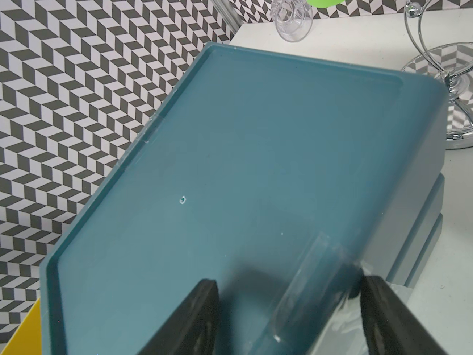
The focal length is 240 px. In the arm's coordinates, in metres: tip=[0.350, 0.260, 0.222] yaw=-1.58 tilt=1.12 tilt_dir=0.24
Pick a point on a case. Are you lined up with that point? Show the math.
Case: at (248, 165)
Going straight down, the gripper lands at: (278, 285)
Offset right in the picture ~ -0.014 m
Offset up in the picture ~ 0.052 m
Picture right, in the arm's axes = (cos(yaw), sin(yaw)) = (cos(-1.58), sin(-1.58)) = (-0.009, -1.000)
Picture up, in the arm's axes = (-sin(yaw), cos(yaw)) = (1.000, -0.009)
Move = offset right * picture right + offset up * picture up = -0.014 * (-0.009, -1.000) + 0.052 * (1.000, -0.009) = (0.052, 0.014) m
New position = tip + move = (0.350, 0.260) + (0.052, 0.014) = (0.402, 0.274) m
Distance to move = sqrt(0.052**2 + 0.014**2) = 0.054 m
Lined up (within 0.02 m)? 0.054 >= 0.02, so no
